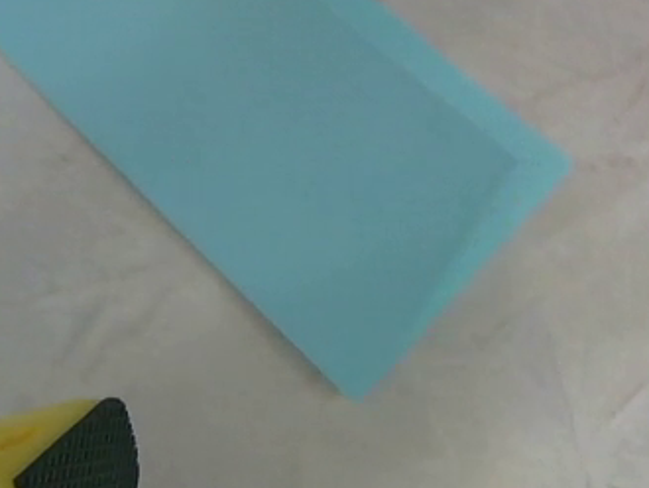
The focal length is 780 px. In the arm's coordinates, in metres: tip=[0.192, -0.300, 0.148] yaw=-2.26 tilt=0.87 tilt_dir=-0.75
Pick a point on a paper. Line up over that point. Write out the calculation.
Paper: pixel (333, 164)
Going straight down, the gripper lands at: (386, 462)
Gap right in the image ≈ -0.014 m
Gap up in the image ≈ 0.058 m
Image right, in the arm's axes = (cos(yaw), sin(yaw)) = (cos(-2.26), sin(-2.26)) = (-0.636, -0.772)
Image up, in the arm's axes = (-sin(yaw), cos(yaw)) = (0.772, -0.636)
Move = gap right · image right + gap up · image up = -0.014 · (-0.636, -0.772) + 0.058 · (0.772, -0.636) = (0.054, -0.026) m
Target = tip + move = (0.192, -0.300) + (0.054, -0.026) = (0.246, -0.326) m
Distance to move = √(0.054² + (-0.026)²) = 0.060 m
Lined up to begin with (within 0.02 m)? 0.060 ≥ 0.02, so no
